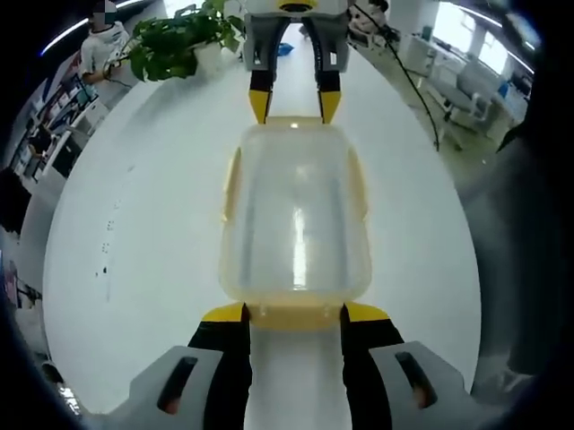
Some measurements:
The spot at pixel [404, 295] is at a depth of 172 mm.
The spot at pixel [360, 134] is at a depth of 276 mm.
The spot at pixel [332, 171] is at a depth of 227 mm.
The spot at pixel [321, 234] is at a depth of 197 mm.
The spot at pixel [262, 65] is at a depth of 140 mm.
The spot at pixel [310, 194] is at a depth of 214 mm.
The distance from the camera to the spot at pixel [272, 106] is 316 mm.
